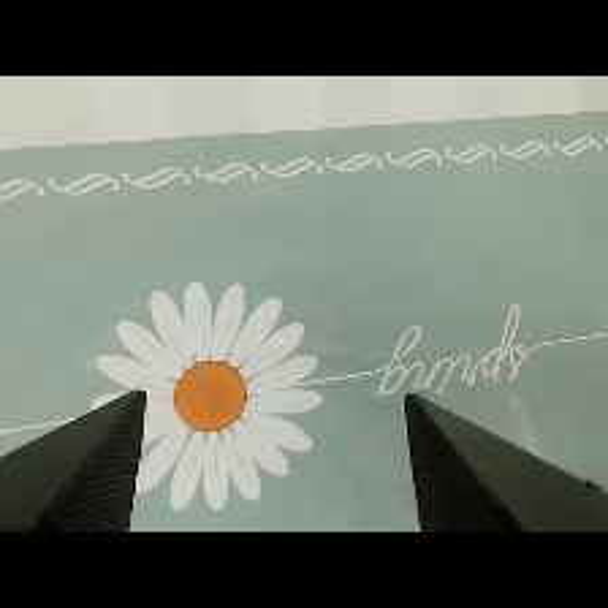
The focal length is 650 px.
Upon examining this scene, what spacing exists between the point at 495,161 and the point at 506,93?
0.124 ft

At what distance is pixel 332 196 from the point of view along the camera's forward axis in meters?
0.345

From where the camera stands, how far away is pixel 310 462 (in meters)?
0.359

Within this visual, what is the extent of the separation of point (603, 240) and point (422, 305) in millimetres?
125

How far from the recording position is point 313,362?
35.3cm

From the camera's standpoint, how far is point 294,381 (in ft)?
1.152

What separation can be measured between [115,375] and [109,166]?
0.103 m

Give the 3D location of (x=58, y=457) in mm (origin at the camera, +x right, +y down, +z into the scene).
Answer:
(-31, 19, 88)

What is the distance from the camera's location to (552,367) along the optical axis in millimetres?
395

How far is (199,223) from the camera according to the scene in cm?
32.8

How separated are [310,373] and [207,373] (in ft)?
0.184

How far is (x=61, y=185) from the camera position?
0.309m

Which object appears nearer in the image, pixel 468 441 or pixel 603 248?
pixel 468 441

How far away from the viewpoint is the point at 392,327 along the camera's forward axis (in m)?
0.363

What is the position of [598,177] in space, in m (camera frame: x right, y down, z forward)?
(0.187, -0.081, 0.388)

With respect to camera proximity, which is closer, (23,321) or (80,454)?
(80,454)

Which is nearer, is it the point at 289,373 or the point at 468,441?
the point at 468,441

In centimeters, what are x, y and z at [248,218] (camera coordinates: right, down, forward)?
(-1.8, -4.9, 33.5)

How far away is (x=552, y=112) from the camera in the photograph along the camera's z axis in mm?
375

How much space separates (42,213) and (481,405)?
10.39 inches

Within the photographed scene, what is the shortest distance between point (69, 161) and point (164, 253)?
62mm
